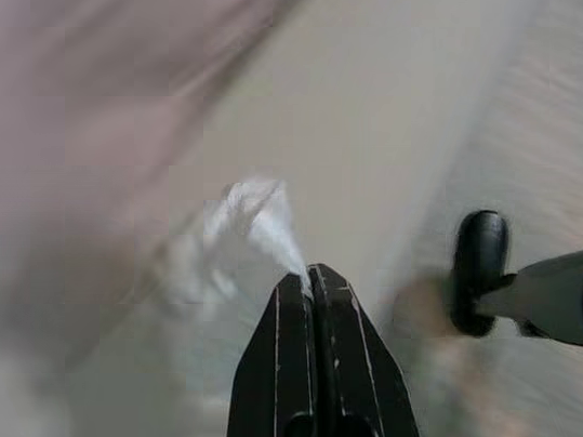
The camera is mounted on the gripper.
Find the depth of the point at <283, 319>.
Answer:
roughly 8.4 centimetres
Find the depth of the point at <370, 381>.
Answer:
roughly 7.1 centimetres
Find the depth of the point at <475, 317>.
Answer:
roughly 70.1 centimetres
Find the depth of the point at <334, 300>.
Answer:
roughly 8.9 centimetres
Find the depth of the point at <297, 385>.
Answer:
roughly 7.0 centimetres
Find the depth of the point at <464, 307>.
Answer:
roughly 70.2 centimetres
